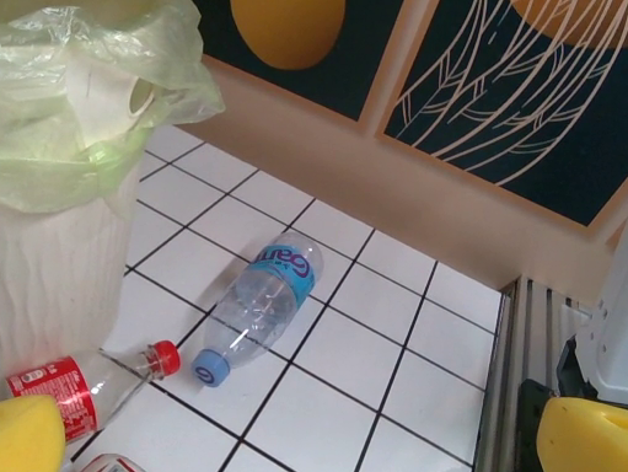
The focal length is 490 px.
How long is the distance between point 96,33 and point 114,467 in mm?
260

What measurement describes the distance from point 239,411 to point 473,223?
465 mm

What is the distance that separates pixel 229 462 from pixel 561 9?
1.961 feet

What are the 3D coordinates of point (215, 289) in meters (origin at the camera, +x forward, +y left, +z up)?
(0.538, 0.110, -0.060)

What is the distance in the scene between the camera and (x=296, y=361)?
496 millimetres

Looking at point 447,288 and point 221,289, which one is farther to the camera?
point 447,288

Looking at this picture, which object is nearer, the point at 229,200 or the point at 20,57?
the point at 20,57

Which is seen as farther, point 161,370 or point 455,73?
point 455,73

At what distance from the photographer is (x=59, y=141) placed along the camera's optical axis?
0.243m

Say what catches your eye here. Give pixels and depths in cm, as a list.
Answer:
- bin [1,279]: 28.6 cm

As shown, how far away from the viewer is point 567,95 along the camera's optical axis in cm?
61.0

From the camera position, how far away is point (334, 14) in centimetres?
66.7

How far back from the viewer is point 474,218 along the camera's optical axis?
0.731 meters

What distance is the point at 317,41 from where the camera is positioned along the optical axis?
2.276 ft

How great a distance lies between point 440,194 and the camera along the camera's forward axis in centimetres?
73.3

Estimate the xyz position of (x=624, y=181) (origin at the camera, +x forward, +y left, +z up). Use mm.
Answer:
(632, -396, 70)

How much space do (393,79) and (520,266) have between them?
33.5 cm

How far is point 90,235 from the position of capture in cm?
31.7
